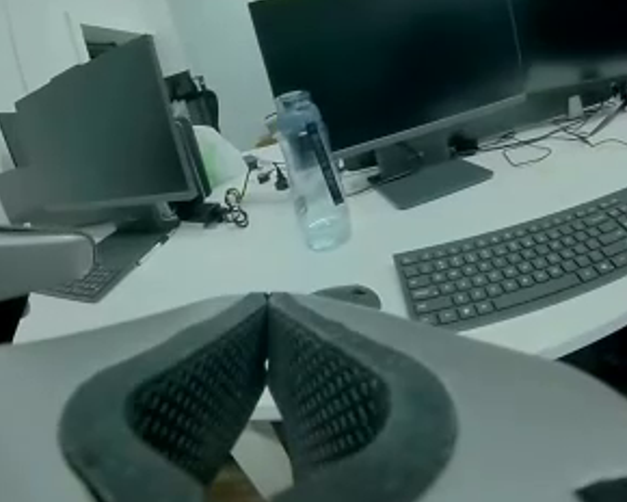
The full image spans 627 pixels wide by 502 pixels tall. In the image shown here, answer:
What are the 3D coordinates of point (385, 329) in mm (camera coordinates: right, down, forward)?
(19, 21, 90)

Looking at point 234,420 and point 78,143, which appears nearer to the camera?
point 234,420

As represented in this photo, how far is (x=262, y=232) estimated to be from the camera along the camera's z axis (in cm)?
66.6

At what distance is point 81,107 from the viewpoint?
0.55 meters

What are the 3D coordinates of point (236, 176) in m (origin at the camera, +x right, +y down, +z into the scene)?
(-0.251, -0.237, 1.030)

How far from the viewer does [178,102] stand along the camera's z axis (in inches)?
64.40

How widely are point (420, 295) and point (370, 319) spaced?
0.31 metres

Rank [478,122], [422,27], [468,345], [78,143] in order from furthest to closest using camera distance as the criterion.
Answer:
1. [478,122]
2. [78,143]
3. [422,27]
4. [468,345]

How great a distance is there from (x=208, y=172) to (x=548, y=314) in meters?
0.91

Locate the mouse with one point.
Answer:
(349,295)

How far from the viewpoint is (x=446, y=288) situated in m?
0.38

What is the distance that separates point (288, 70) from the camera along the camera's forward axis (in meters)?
0.50

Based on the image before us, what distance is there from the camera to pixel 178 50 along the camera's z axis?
250.1 cm

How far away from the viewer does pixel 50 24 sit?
121.5cm

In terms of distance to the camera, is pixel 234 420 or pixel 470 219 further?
pixel 470 219

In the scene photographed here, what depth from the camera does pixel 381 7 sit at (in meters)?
0.47

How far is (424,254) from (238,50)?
9.474ft

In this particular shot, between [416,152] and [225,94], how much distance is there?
2.64 metres
